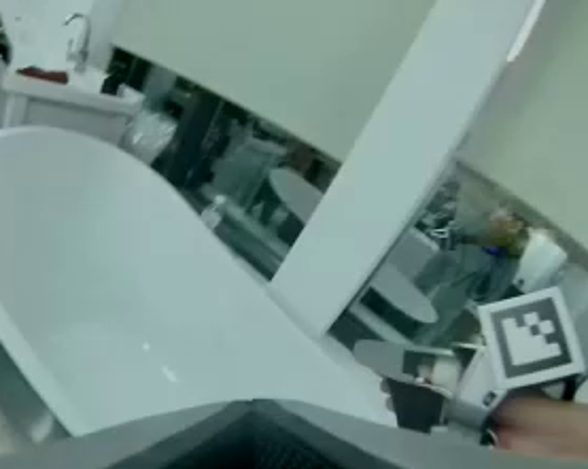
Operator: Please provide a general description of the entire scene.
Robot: The photo shows a tilted view of a bathroom, with a large white bathtub on the left and a white pillar rising beside it. A sink with a curved faucet stands in the upper left, and dark reflective surfaces line the background beneath pale blinds or panels. At the lower right, a hand or forearm is visible beside a device carrying a black-and-white marker.
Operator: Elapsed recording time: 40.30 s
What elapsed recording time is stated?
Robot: The stated elapsed recording time is 40.30 s.
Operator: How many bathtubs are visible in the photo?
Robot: One bathtub.
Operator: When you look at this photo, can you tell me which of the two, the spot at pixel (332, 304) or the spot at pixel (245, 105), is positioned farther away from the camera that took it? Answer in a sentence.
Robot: Of the spot at pixel (332, 304) and the spot at pixel (245, 105), the more remote from the camera is the spot at pixel (245, 105).
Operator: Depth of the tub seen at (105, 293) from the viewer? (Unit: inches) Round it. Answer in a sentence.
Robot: The distance from the camera to the tub seen at (105, 293) comes out to 38 in.
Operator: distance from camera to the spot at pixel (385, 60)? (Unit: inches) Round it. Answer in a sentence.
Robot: The spot at pixel (385, 60) appears at a camera distance of 35 in.
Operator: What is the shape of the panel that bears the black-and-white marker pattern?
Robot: The panel is square.
